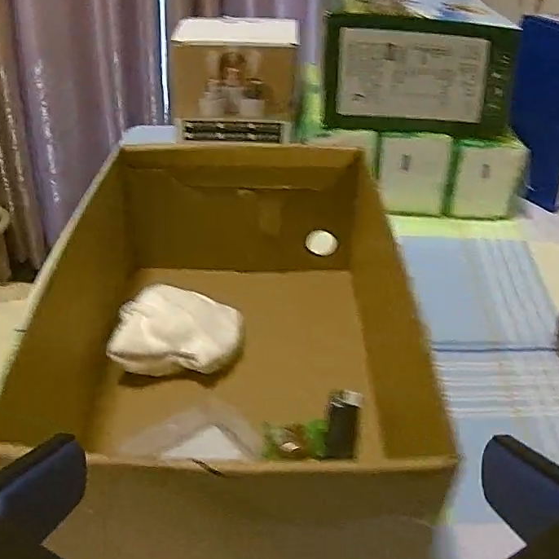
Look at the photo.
the white cloth seen at (172, 328), width
Answer: Best guess: 9.1 cm.
Quick one: the cardboard box seen at (217, 222) or the white cloth seen at (172, 328), which is farther out from the camera?
Answer: It would be the cardboard box.
